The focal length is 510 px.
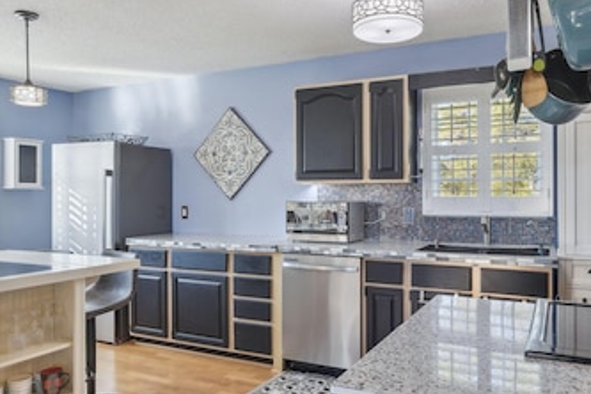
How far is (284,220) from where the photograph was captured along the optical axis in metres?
4.46

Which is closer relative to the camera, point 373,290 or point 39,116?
point 373,290

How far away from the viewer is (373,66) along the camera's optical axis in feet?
13.4

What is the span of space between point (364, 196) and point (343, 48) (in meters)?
1.18

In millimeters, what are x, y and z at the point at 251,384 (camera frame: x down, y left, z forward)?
(1258, 290, 3444)

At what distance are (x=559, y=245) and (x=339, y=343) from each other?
61.6 inches

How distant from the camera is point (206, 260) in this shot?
13.4 feet

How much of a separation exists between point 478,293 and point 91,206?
3344 mm

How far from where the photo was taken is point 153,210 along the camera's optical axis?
16.0ft

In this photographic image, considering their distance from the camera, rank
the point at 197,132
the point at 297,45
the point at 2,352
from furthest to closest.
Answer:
the point at 197,132
the point at 297,45
the point at 2,352

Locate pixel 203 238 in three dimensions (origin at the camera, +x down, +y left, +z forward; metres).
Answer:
(0.36, 0.78, 4.41)

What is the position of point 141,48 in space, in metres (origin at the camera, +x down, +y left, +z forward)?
(-1.16, 1.20, 4.09)

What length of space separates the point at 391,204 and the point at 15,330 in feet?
8.68

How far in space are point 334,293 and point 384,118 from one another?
4.36 feet

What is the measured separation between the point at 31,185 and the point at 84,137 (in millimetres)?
745

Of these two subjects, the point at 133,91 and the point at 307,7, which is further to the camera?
the point at 133,91

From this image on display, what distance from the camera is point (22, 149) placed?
506 centimetres

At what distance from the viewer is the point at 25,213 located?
5.29 metres

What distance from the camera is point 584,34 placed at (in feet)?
3.29

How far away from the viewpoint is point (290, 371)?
12.1 feet

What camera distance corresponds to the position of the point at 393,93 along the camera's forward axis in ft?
12.1

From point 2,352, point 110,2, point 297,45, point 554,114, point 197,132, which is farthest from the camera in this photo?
point 197,132

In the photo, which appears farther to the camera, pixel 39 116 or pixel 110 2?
pixel 39 116
